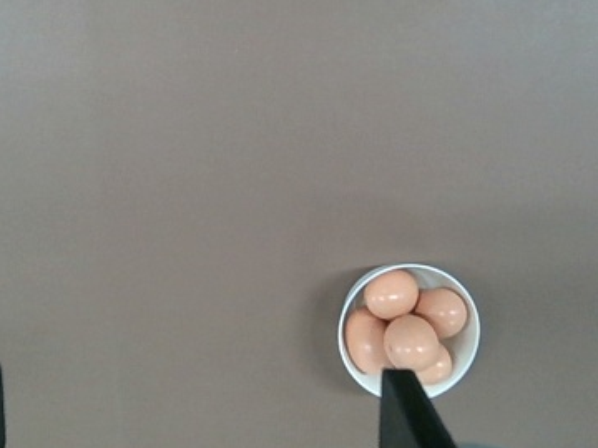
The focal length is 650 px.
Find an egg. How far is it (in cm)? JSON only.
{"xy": [392, 294], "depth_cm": 51.7}
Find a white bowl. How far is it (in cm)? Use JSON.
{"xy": [462, 345], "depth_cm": 53.4}
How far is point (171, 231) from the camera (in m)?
0.56
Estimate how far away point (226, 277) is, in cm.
56.5
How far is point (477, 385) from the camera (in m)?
0.57
